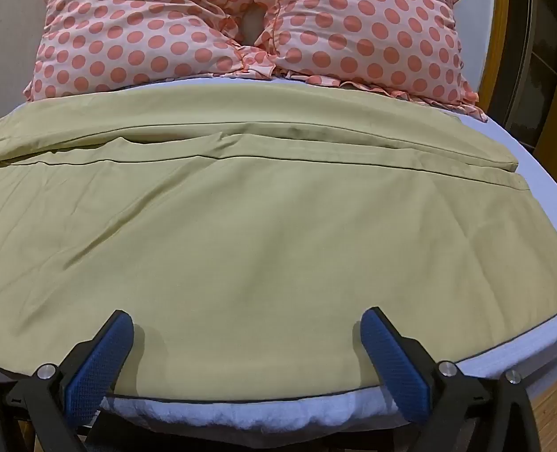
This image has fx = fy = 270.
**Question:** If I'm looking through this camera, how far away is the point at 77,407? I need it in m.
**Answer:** Approx. 0.048 m

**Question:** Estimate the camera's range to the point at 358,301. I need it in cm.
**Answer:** Approx. 12.3 cm

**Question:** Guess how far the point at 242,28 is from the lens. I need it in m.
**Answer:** Approx. 0.459 m

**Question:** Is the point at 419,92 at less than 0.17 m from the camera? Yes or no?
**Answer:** No

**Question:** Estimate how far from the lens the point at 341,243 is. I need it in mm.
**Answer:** Approx. 149 mm

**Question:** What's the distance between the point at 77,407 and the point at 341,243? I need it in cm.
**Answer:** Approx. 14.2 cm

